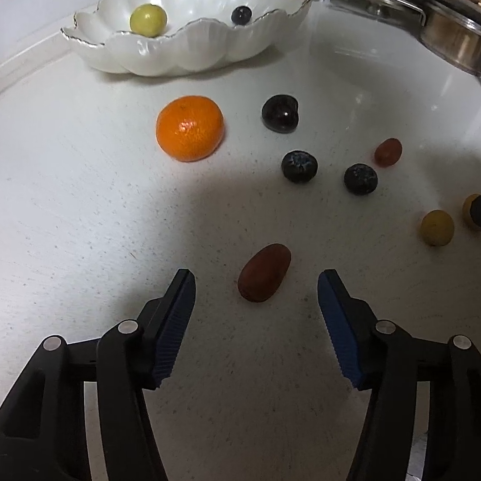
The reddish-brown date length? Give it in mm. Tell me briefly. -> Estimated 32 mm.
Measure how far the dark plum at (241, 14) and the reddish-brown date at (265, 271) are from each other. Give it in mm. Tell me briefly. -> roughly 322 mm
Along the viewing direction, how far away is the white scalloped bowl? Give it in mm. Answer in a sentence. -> The white scalloped bowl sits about 183 mm away.
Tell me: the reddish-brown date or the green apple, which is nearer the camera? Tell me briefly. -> the reddish-brown date
